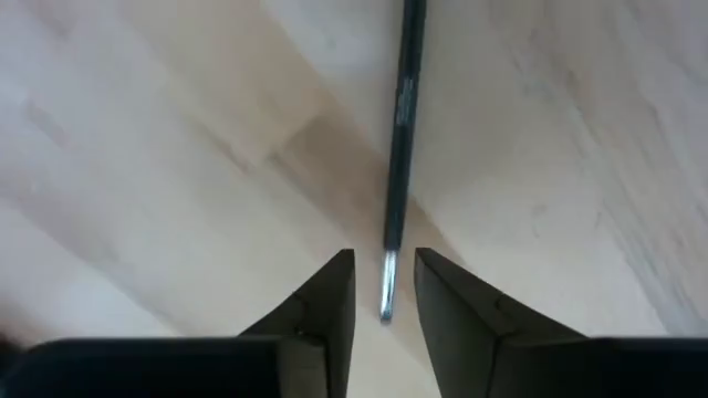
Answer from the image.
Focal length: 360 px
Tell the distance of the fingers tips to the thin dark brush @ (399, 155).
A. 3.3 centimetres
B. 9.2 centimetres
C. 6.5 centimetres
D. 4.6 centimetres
A
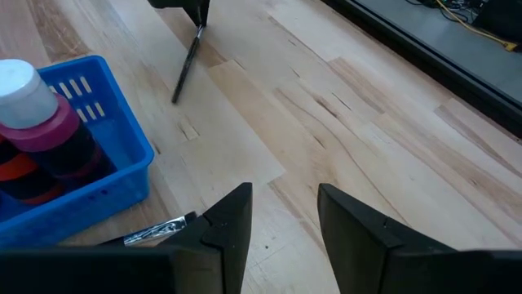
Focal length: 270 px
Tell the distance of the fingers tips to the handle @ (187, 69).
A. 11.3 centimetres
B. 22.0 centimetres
B
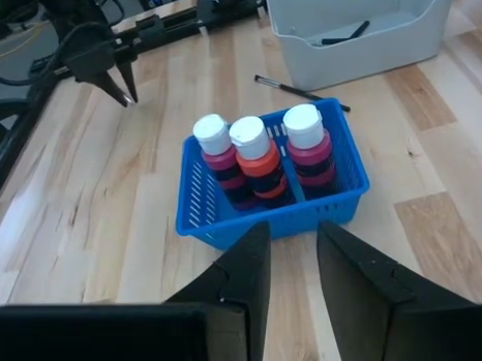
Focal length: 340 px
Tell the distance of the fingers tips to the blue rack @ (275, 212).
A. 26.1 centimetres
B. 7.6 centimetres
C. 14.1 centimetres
C
